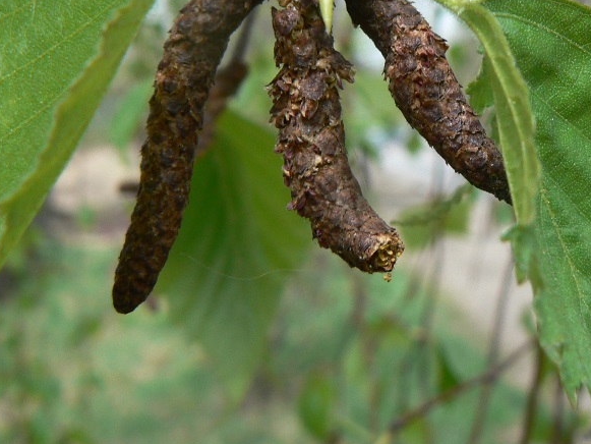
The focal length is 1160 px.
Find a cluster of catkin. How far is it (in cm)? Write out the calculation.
Location: (296, 109)
Edge pixels: (139, 168), (442, 54)
Span in pixels = sqrt((442 - 139)^2 + (168 - 54)^2) = 324 px
Actual span: about 2.1 cm
Depth = focal length * actual span / span in pixels = 1160 * 2.1 / 324 = 7.5 cm
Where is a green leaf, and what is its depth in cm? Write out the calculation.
Location: (234, 250)
Edge pixels: (230, 395), (245, 119)
Span in pixels = sqrt((245 - 230)^2 + (395 - 119)^2) = 276 px
Actual span: about 3.1 cm
Depth = focal length * actual span / span in pixels = 1160 * 3.1 / 276 = 13.0 cm
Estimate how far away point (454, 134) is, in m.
0.074
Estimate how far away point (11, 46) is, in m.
0.079
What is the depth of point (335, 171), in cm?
7.3
